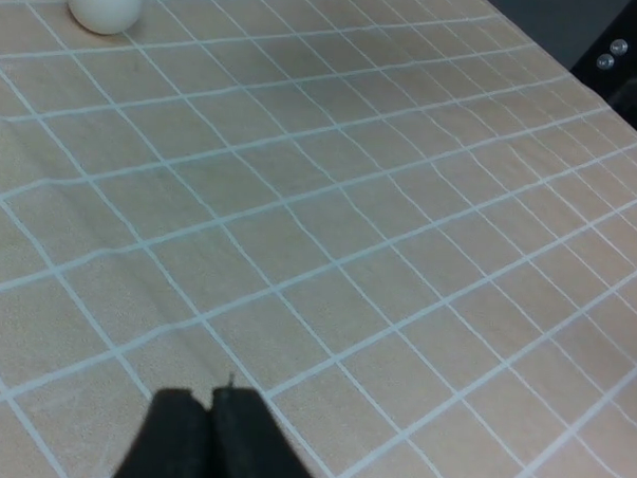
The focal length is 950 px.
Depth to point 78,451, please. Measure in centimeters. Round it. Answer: about 29 cm
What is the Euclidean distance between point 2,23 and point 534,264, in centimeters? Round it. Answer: about 31 cm
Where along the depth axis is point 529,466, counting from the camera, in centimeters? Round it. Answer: about 41 cm
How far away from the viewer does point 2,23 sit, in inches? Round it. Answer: about 17 in
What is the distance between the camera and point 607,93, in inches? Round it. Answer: about 39 in
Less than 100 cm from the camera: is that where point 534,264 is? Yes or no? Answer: yes
